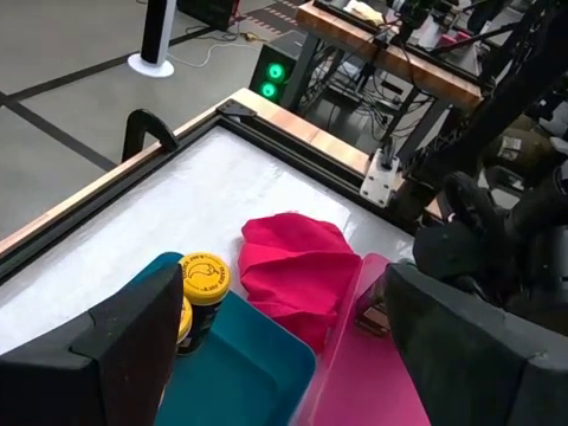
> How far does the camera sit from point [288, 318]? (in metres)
about 0.411 m
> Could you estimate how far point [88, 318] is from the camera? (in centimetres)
about 6.9 cm
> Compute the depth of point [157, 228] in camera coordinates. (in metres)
about 0.482 m
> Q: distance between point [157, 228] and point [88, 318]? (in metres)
about 0.431 m
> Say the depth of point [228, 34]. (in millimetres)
about 3423 mm
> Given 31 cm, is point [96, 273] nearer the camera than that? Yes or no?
no
